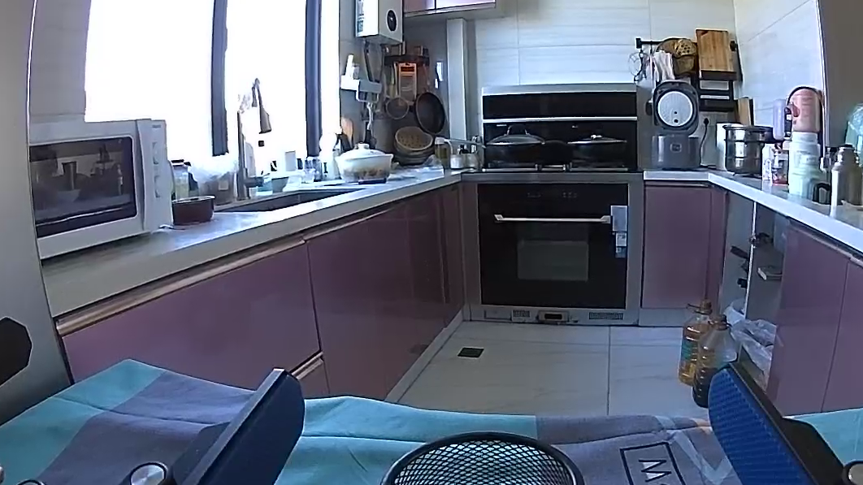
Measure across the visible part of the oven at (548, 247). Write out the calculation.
Physical size ≈ 88.6 cm
Edge pixels: (466, 247), (642, 247)
Size in the image = 642 - 466 = 176 px
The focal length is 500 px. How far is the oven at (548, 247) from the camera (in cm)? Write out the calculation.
Depth = focal length · physical size / size in the image = 500 · 88.6 / 176 = 251.7 cm
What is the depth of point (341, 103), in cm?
236.0
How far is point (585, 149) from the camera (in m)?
2.529
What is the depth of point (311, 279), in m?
1.220
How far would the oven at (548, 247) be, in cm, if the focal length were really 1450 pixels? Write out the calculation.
Depth = focal length · physical size / size in the image = 1450 · 88.6 / 176 = 729.9 cm
